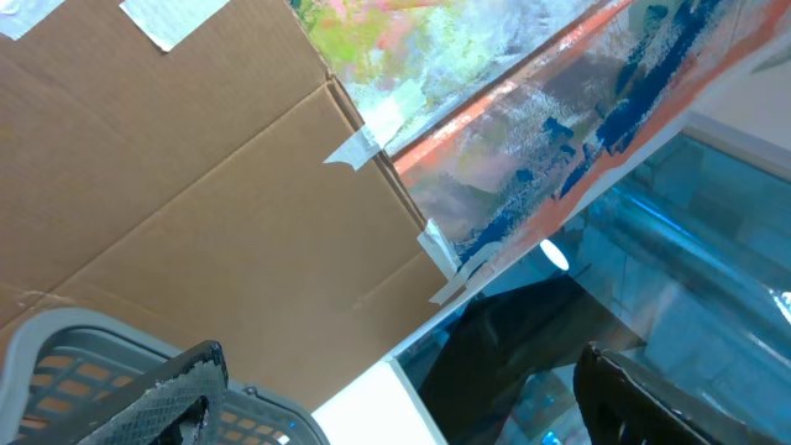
The grey basket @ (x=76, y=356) lies roughly 15.8 inches from the fingertips.
